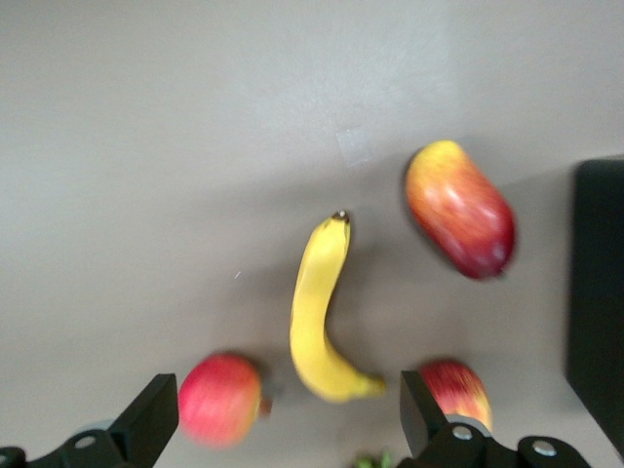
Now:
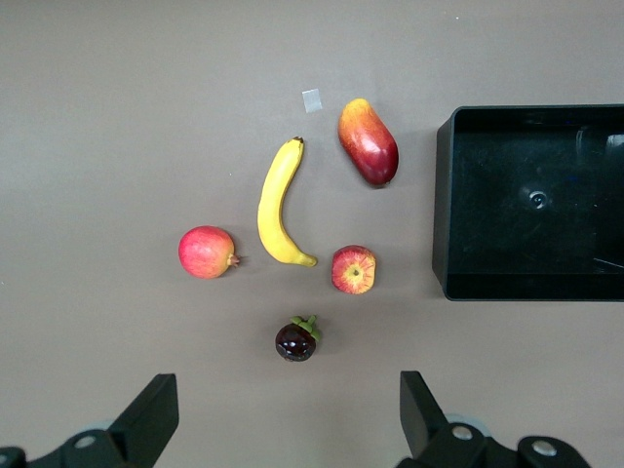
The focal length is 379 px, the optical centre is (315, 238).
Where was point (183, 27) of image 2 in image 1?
[125, 51]
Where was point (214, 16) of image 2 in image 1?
[171, 23]
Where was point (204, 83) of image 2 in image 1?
[174, 139]
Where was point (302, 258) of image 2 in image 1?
[365, 388]
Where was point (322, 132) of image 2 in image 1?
[376, 194]
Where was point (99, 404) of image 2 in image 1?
out of view
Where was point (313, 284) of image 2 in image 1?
[382, 411]
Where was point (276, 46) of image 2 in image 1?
[284, 61]
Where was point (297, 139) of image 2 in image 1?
[340, 219]
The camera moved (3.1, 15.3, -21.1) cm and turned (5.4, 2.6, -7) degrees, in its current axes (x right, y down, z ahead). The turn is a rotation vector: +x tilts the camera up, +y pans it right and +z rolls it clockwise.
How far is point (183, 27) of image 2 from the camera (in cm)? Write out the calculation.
Match in image 1: (125, 51)
Lens distortion: small
Corrected for the turn = (125, 51) rotated by (-5.4, -2.6, 7) degrees = (134, 68)
Disparity in x = 134 - 183 = -49 px
Pixels from centre = 134 - 315 = -181 px
Depth = (focal length * move right - pixels from centre * move ahead) / disparity = (379 * 3.1 - (-181) * (-21.1)) / (-49) = (1174.9 - 3819.1) / (-49) = -2644.2 / (-49) = 54.0 cm
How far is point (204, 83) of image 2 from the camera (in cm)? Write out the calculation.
Match in image 1: (174, 139)
Lens distortion: small
Corrected for the turn = (174, 139) rotated by (-5.4, -2.6, 7) degrees = (168, 158)
Disparity in y = 158 - 83 = 75 px
Pixels from centre = 158 - 238 = -80 px
Depth = (focal length * move down - pixels from centre * move ahead) / disparity = (379 * 15.3 - (-80) * (-21.1)) / 75 = (5798.7 - 1688) / 75 = 4110.7 / 75 = 54.8 cm
